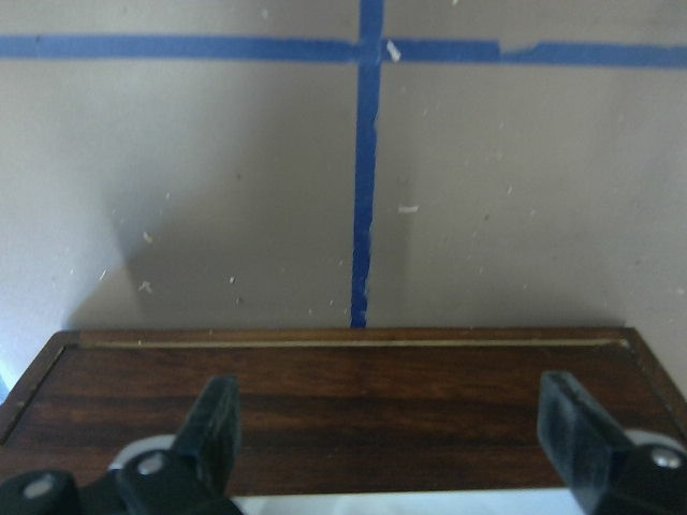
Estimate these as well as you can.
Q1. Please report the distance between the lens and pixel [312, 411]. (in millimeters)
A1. It's 252 mm away.

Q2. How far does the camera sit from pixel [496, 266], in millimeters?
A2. Maybe 280 mm.

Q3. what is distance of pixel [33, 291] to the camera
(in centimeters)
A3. The camera is 29 cm from pixel [33, 291].

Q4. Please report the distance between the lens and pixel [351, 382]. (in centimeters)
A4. It's roughly 27 cm from the lens.

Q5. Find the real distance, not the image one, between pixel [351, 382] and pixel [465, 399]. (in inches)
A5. Roughly 2 in in a straight line.

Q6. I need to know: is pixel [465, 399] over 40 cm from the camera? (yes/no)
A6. no

